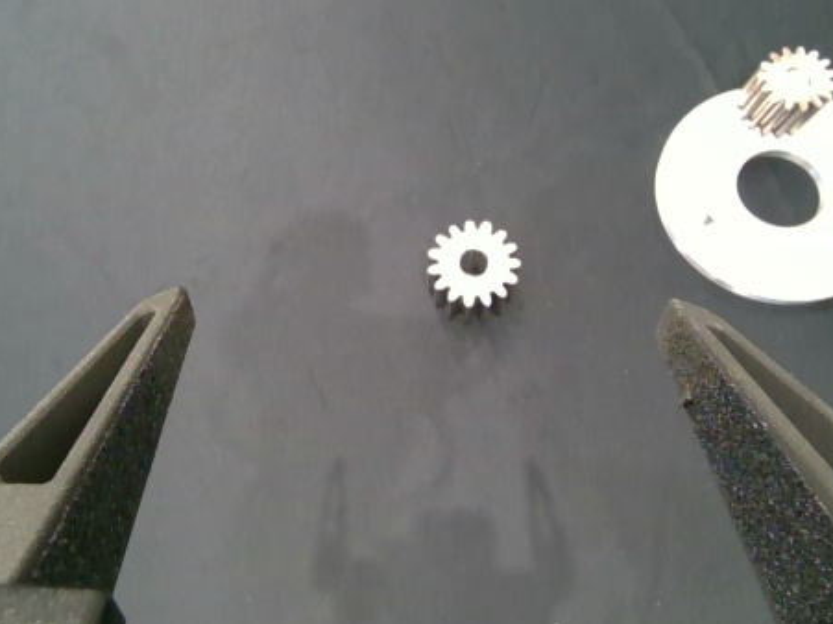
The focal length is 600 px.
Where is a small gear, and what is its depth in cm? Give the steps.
Pixel: (473, 264)
Opposite edges: (428, 278), (519, 261)
Span in the image = √((519 − 428)² + (278 − 261)²) = 93 px
Actual span ≈ 5.1 cm
Depth = focal length × actual span ÷ span in the image = 600 × 5.1 ÷ 93 = 32.9 cm
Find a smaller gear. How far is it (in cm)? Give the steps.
Pixel: (789, 89)
Opposite edges: (761, 64), (812, 115)
Span in the image = √((812 − 761)² + (115 − 64)²) = 72 px
Actual span ≈ 4.2 cm
Depth = focal length × actual span ÷ span in the image = 600 × 4.2 ÷ 72 = 35.0 cm
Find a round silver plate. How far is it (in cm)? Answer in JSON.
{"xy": [780, 264], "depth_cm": 34.3}
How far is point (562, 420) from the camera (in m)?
0.332
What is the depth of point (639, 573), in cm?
30.9
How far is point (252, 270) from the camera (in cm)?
36.9
